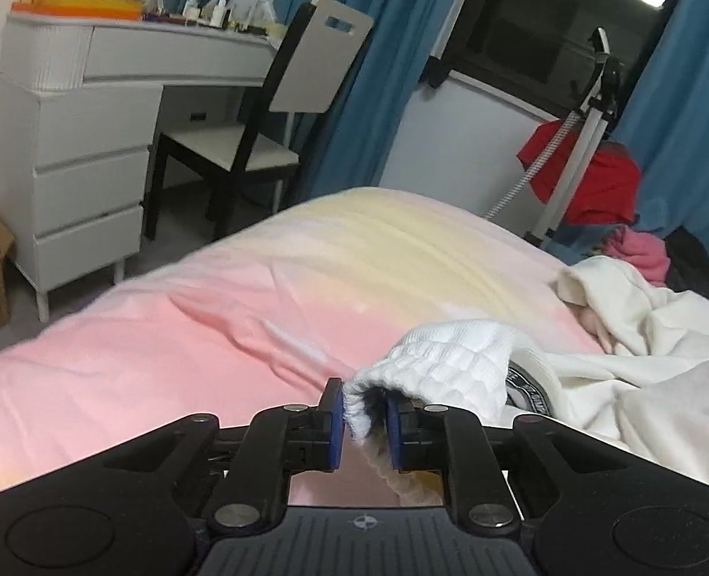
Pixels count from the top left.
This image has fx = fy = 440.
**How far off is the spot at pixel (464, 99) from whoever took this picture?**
approx. 5.3 feet

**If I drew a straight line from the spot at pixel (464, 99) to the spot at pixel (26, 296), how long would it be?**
approx. 5.8 feet

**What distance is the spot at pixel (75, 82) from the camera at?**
approx. 2.4 feet

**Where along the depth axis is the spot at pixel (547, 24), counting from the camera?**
approx. 4.7 feet

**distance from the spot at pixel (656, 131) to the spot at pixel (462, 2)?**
approx. 3.2 feet

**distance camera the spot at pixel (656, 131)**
approx. 4.1 feet

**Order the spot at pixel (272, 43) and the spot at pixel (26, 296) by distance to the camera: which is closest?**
the spot at pixel (26, 296)

